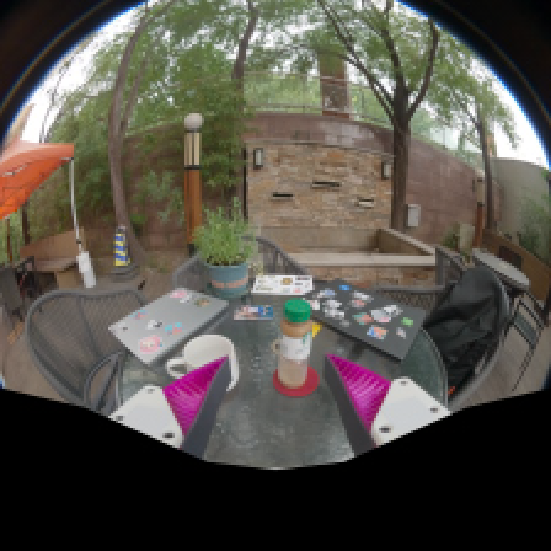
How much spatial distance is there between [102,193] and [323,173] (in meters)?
3.699

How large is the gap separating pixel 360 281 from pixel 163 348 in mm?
1813

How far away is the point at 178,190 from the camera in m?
2.337

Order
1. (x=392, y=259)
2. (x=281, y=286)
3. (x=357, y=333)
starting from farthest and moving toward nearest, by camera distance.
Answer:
(x=392, y=259) > (x=281, y=286) > (x=357, y=333)

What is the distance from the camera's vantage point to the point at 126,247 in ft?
8.107

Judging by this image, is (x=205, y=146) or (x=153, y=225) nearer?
(x=205, y=146)

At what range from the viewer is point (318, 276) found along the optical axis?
186.4 centimetres

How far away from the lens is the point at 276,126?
2860mm

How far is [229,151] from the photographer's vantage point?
241.4 centimetres

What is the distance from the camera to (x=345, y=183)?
10.505 ft

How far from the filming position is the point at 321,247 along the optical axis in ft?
11.789

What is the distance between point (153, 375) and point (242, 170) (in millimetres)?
3204

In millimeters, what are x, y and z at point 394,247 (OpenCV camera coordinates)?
(1871, -423, 2990)

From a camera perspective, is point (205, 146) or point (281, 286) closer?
point (281, 286)

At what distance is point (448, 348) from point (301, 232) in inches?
124.94

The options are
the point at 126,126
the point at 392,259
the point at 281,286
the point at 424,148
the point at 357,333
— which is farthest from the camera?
the point at 424,148

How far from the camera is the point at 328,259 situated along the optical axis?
6.272 ft

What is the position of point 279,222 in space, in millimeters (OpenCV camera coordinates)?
(63, -833, 3413)

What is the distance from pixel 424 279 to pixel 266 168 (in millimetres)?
2686

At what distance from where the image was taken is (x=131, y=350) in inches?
15.19

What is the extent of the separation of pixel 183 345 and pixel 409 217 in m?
4.323

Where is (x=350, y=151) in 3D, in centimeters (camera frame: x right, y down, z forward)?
(124.8, -204.1, 299.6)

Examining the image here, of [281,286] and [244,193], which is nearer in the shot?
[281,286]
